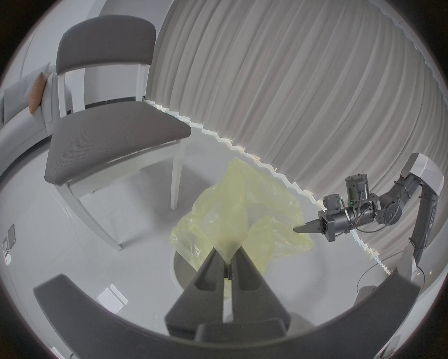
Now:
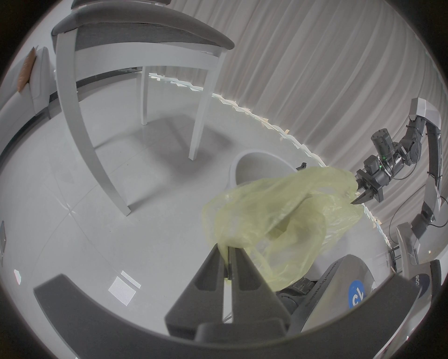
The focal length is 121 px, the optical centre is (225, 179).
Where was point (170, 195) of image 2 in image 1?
[151, 240]
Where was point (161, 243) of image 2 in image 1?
[141, 274]
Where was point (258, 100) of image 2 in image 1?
[251, 139]
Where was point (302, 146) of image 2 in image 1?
[293, 183]
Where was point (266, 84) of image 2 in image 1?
[258, 125]
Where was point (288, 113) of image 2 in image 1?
[279, 152]
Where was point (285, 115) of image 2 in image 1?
[276, 154]
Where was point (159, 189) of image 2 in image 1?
[144, 233]
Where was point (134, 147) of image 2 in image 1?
[129, 192]
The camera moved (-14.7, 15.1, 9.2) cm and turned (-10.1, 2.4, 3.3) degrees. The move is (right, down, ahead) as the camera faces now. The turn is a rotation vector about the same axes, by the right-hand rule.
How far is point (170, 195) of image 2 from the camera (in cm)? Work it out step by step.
Same point in image 1: (151, 240)
Lens distortion: too large to triangulate
Estimated depth ~ 39.0 cm
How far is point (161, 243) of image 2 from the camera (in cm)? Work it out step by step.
Same point in image 1: (141, 274)
Lens distortion: too large to triangulate
Estimated depth ~ 29.3 cm
